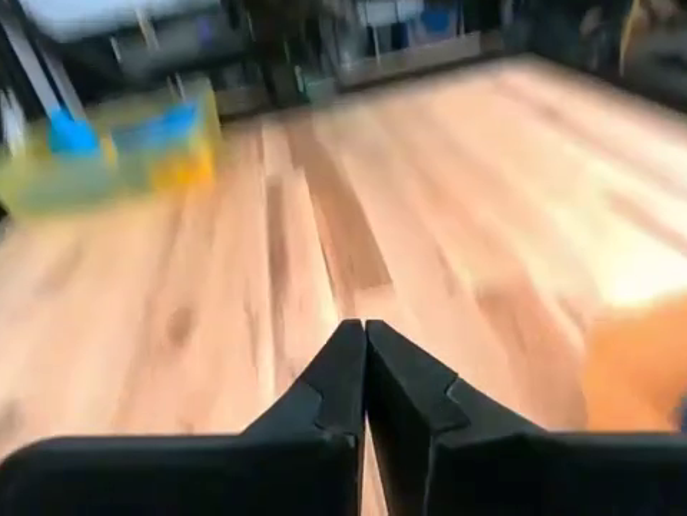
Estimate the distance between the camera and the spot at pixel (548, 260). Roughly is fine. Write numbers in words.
Three hundred sixteen millimetres.
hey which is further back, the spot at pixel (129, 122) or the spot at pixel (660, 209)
The spot at pixel (129, 122).
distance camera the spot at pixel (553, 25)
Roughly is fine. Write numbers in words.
Two thousand nine hundred eighty-eight millimetres.
